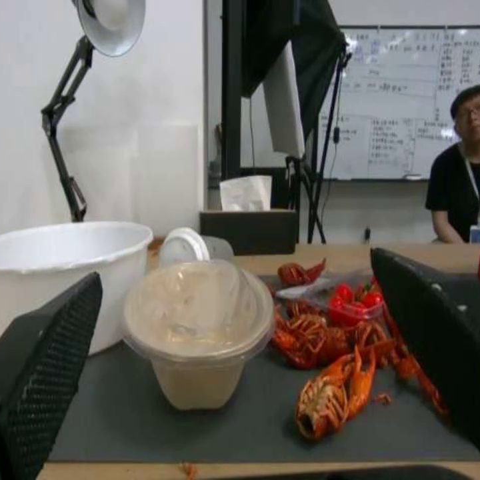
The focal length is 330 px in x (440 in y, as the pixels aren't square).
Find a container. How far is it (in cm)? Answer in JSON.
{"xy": [204, 351], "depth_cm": 24.1}
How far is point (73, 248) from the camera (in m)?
0.519
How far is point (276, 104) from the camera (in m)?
1.487
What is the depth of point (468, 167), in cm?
180.0
